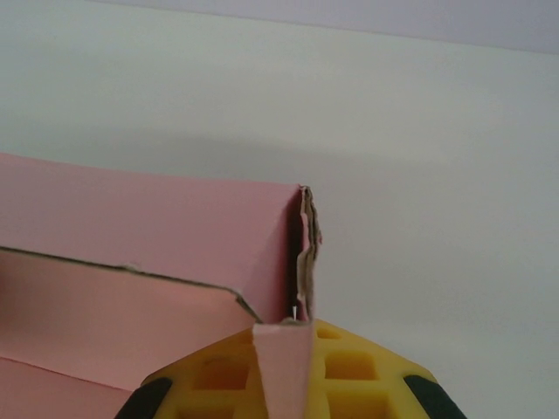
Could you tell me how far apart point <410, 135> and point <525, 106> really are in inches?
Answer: 6.1
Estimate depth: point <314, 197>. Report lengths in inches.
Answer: 13.0
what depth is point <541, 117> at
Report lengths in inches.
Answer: 15.5
